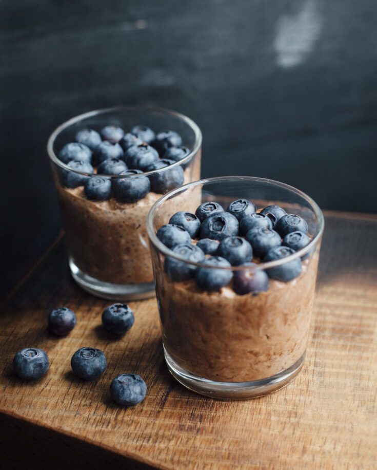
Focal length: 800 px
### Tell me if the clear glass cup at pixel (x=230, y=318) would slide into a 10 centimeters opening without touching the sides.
Yes

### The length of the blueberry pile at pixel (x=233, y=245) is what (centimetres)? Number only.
6.6

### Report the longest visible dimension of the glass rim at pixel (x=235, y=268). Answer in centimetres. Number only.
8.3

